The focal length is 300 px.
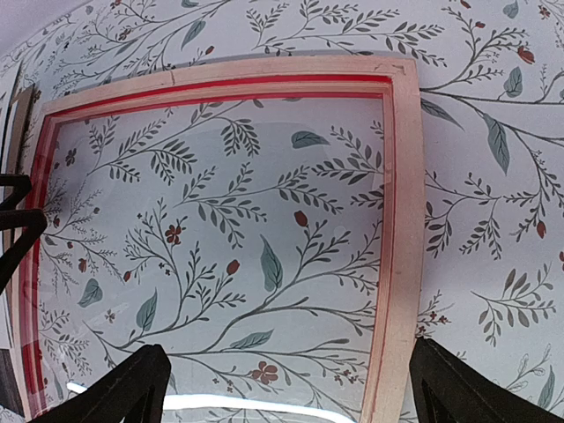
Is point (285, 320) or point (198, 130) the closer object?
point (285, 320)

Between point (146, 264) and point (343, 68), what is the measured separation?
179 millimetres

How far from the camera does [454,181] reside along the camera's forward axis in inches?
6.16

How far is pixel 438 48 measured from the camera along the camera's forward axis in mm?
169

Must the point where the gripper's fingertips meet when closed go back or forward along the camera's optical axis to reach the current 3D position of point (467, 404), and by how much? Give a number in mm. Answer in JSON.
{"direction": "back", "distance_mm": 33}

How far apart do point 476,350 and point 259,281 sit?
0.453ft

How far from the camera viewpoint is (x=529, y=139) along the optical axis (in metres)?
0.148

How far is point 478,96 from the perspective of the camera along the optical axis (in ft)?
0.522

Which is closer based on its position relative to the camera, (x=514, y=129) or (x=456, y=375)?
(x=456, y=375)

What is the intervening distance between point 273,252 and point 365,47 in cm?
14.9

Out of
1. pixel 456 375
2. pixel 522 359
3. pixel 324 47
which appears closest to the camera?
pixel 456 375

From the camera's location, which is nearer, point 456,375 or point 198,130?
point 456,375

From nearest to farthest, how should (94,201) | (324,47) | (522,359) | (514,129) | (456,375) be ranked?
(456,375) < (522,359) < (514,129) < (324,47) < (94,201)

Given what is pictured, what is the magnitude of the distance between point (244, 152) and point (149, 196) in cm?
7.6

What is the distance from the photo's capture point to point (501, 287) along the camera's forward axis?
14.1 cm

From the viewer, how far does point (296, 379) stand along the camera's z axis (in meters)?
0.159

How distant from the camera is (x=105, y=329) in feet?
0.629

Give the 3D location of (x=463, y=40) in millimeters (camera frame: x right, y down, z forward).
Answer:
(130, -122, 166)

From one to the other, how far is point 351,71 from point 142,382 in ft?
0.588

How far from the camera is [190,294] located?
0.180 meters

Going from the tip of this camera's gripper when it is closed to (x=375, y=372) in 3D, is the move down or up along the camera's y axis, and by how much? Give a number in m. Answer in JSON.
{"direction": "down", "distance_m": 0.041}

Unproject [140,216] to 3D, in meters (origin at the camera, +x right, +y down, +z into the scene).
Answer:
(-0.101, 0.005, 0.197)

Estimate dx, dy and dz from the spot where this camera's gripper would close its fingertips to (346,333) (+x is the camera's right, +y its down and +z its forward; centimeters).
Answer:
(3.4, 1.7, 6.4)

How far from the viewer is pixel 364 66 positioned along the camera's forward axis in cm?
15.7

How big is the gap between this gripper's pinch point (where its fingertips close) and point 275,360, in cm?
8.0

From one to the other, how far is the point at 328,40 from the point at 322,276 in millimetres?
157

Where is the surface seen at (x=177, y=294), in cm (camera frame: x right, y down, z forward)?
(-6.9, 5.5, 18.2)
